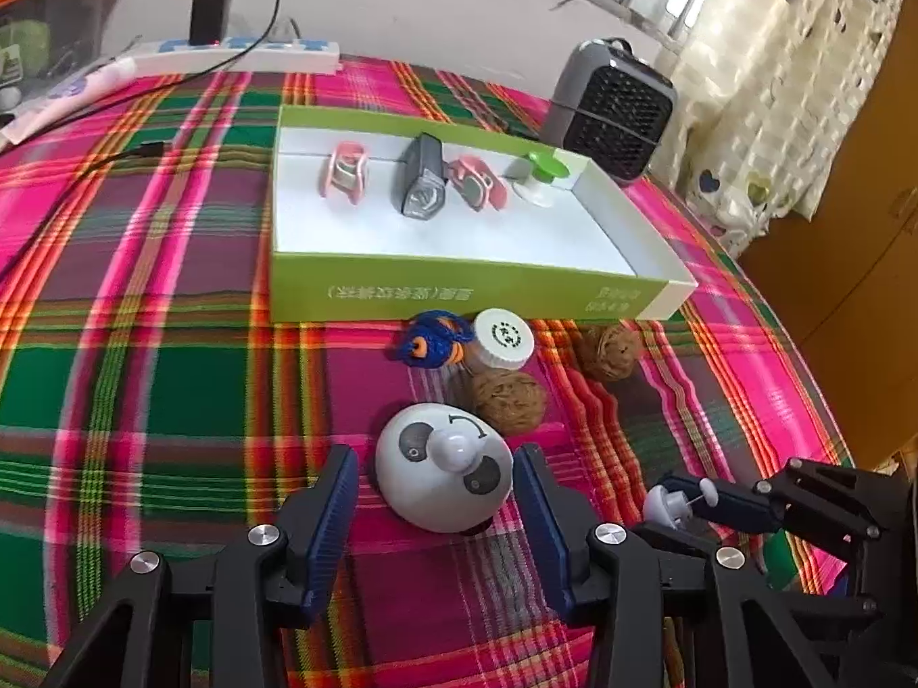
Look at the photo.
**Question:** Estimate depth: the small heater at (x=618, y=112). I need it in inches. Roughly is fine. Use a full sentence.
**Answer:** The z-distance from the camera to the small heater at (x=618, y=112) is 12in.

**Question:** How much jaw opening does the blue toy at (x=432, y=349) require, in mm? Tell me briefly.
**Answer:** In reality, the blue toy at (x=432, y=349) is 25mm wide.

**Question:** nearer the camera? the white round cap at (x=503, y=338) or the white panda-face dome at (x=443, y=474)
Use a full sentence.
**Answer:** Weighing the white round cap at (x=503, y=338) against the white panda-face dome at (x=443, y=474) for camera distance, the nearer is the white panda-face dome.

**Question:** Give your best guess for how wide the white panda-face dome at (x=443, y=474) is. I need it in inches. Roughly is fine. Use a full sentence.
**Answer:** The real width of the white panda-face dome at (x=443, y=474) is roughly 2in.

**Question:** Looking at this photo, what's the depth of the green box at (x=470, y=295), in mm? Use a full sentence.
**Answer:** The camera sees the green box at (x=470, y=295) at a depth of 171mm.

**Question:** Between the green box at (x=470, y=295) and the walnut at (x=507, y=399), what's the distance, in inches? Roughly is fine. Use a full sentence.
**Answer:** As the crow flies, the green box at (x=470, y=295) to the walnut at (x=507, y=399) is 2in.

